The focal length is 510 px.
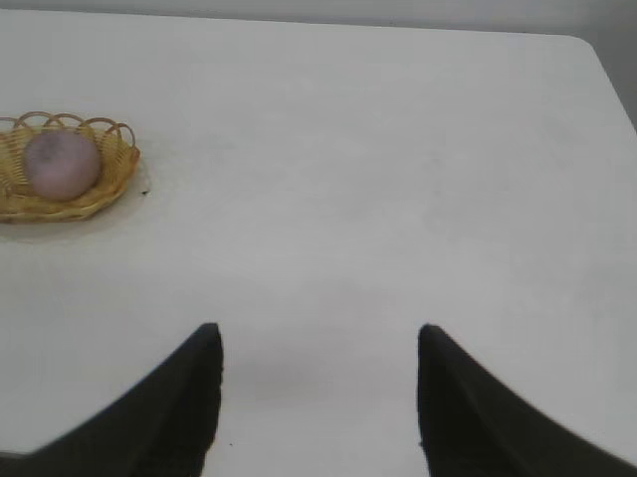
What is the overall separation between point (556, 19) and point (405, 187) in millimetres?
393

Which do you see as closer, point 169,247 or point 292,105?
point 169,247

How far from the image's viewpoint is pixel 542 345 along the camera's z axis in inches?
14.67

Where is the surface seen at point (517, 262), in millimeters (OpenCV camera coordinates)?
(162, 29, 421)

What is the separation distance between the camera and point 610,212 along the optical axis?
45.8 centimetres

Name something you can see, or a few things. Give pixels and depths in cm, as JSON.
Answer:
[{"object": "basket", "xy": [117, 164], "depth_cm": 47.0}, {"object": "peach", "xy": [63, 164], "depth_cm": 43.3}]

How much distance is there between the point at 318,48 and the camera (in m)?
0.65

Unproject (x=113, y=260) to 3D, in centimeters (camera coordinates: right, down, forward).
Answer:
(-17.3, 2.8, 42.9)

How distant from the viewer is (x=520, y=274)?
413mm

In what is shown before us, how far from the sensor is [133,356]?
372 millimetres

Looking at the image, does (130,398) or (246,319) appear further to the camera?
(246,319)

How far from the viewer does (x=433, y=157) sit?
1.664 ft

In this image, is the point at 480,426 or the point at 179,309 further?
the point at 179,309

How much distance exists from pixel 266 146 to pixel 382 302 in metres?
0.22

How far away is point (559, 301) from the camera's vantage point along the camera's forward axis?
397 mm

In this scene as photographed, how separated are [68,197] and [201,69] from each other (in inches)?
9.88

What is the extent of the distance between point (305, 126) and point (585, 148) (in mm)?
286

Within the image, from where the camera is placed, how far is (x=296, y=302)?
1.305 ft
